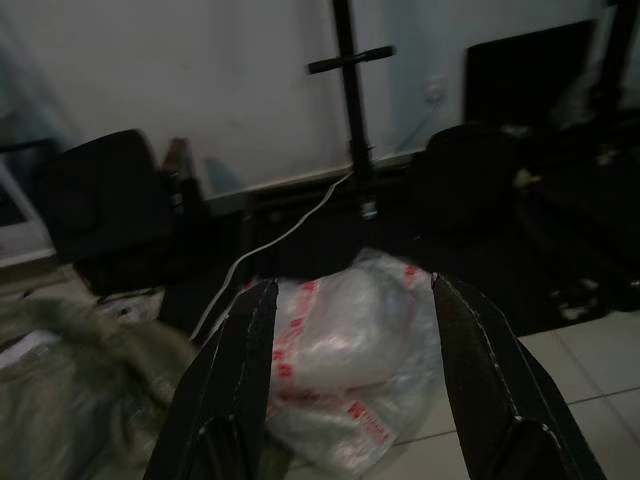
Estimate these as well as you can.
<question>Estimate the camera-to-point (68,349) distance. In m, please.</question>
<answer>0.617 metres</answer>
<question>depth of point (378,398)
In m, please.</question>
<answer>0.835 metres</answer>
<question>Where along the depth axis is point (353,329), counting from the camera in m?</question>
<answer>0.769 metres</answer>
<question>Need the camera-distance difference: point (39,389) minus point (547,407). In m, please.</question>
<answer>0.509 metres</answer>
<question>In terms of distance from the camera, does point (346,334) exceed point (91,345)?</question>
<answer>Yes</answer>
